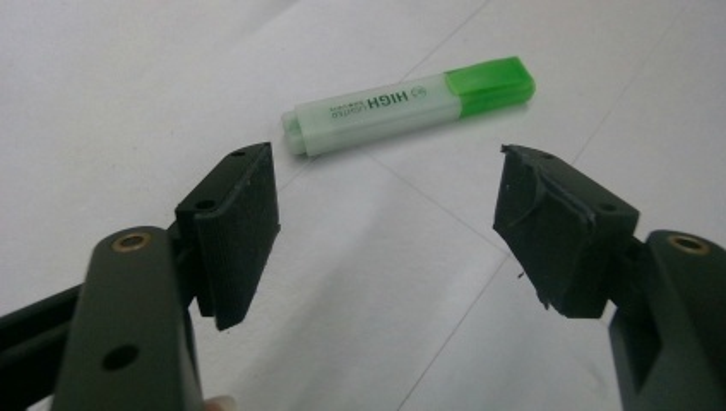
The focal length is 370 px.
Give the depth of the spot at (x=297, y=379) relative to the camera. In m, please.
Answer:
Looks like 0.132 m.
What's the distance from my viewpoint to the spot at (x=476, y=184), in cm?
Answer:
Looks like 16.7 cm.
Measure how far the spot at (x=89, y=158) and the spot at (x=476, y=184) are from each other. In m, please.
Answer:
Somewhere around 0.182 m.
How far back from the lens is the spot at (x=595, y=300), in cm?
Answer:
The spot at (x=595, y=300) sits about 8.2 cm away.
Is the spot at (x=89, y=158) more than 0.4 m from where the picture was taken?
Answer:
Nope
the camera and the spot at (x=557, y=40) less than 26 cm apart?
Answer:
Yep
